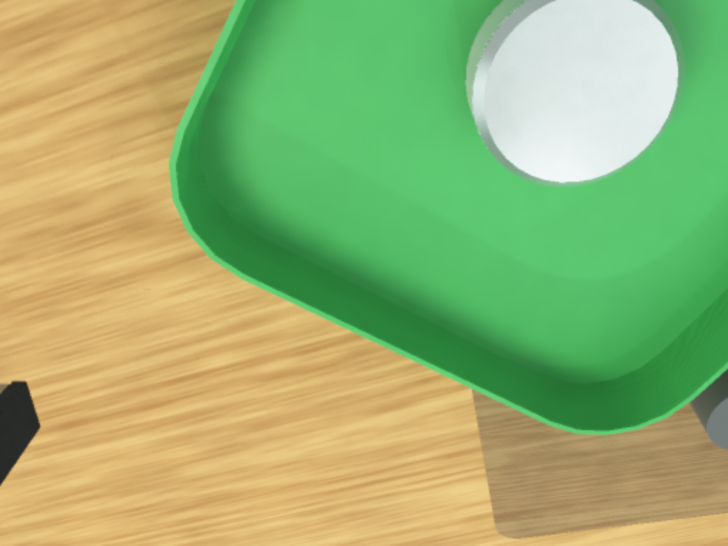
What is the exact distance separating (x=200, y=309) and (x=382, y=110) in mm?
154

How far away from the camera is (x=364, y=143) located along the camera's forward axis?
30.3 centimetres

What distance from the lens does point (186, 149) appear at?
28.6cm

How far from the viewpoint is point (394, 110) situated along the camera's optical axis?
0.966 ft

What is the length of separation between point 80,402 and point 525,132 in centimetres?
31.0

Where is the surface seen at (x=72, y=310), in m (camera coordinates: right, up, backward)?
(-0.163, -0.021, -0.366)

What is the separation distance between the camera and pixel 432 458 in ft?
1.379

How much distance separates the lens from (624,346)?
0.363 meters

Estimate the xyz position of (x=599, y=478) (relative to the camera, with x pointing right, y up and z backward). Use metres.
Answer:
(0.156, -0.135, -0.425)

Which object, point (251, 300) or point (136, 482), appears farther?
point (136, 482)

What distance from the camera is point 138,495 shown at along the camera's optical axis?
446mm

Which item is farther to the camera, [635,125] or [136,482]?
[136,482]

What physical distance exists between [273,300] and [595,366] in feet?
0.620

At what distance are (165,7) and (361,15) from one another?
0.085 m

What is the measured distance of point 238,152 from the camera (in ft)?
1.010

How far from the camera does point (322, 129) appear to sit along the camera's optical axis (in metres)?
0.300

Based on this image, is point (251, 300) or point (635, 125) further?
point (251, 300)
